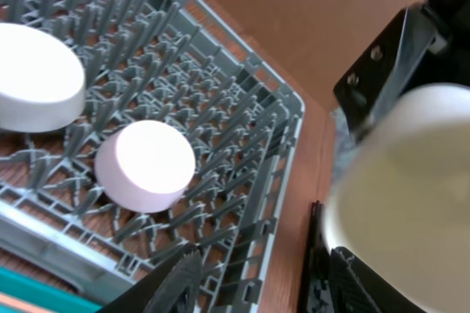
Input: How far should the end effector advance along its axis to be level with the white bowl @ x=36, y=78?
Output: approximately 215 millimetres
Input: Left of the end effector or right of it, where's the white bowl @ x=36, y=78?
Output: left
